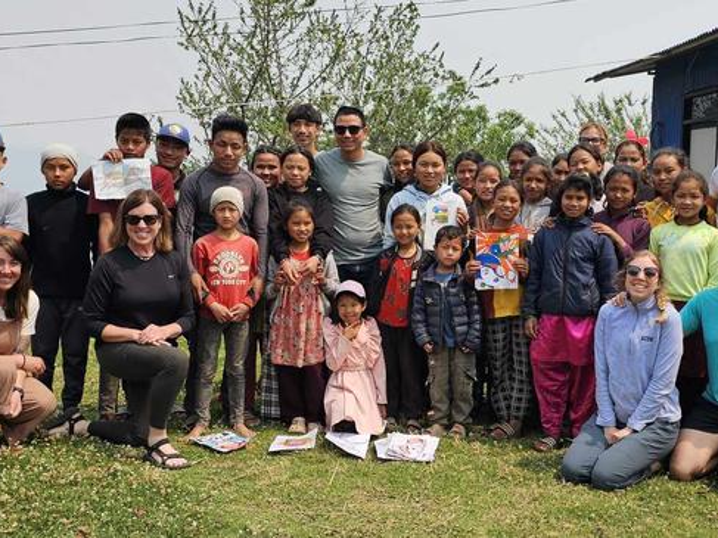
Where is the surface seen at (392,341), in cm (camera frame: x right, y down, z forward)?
(25, 52, 560)

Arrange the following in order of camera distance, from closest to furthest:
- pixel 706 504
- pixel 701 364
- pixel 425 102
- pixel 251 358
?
pixel 706 504 → pixel 701 364 → pixel 251 358 → pixel 425 102

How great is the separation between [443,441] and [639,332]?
4.94 feet

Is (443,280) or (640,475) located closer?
(640,475)

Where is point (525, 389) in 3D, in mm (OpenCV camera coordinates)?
(1161, 842, 5363)

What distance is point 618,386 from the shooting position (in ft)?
15.3

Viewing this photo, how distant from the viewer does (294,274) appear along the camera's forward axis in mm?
5397

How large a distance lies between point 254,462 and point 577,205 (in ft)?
8.58

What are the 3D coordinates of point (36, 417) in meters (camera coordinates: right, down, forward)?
(-2.03, 0.94, 4.98)

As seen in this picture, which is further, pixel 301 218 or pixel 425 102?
pixel 425 102

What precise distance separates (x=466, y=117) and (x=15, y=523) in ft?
38.7

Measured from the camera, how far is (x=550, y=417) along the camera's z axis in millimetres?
5161

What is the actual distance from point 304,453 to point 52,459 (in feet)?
4.92

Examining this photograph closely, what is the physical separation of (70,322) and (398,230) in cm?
234

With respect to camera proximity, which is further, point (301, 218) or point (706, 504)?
point (301, 218)

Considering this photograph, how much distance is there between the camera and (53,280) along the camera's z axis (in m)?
5.35

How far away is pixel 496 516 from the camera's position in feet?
12.9

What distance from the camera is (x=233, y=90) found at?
42.2 feet

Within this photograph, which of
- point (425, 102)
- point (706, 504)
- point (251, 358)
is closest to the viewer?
point (706, 504)

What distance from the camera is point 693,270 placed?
4.83 metres

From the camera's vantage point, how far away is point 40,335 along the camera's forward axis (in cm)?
537

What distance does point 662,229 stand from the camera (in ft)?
16.2

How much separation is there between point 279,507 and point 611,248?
2643 mm
